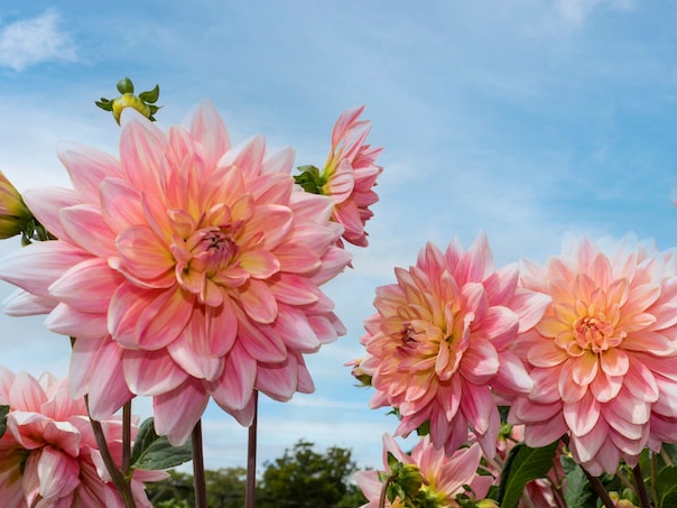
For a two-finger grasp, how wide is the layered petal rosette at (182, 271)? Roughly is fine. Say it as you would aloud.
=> Eighteen centimetres.
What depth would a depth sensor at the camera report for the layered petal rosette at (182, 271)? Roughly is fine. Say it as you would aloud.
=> Sixty-one centimetres.
